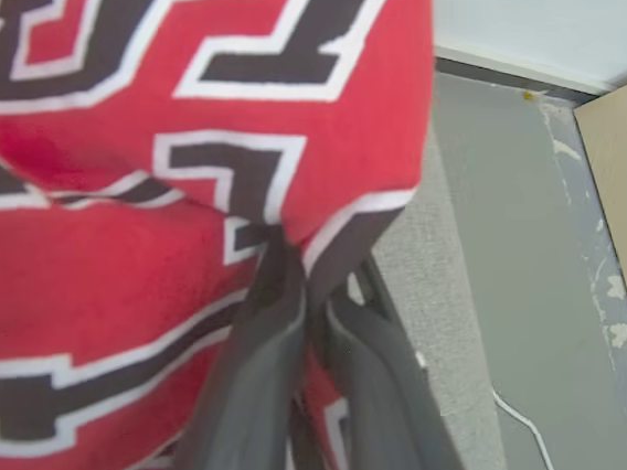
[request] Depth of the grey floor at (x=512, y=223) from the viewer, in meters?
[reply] 0.806 m
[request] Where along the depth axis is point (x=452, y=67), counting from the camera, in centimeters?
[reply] 78.3 cm
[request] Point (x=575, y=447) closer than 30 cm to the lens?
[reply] No
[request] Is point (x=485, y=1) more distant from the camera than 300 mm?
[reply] Yes
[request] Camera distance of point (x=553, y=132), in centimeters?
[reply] 93.8 cm
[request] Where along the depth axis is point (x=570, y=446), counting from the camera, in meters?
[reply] 0.733 m
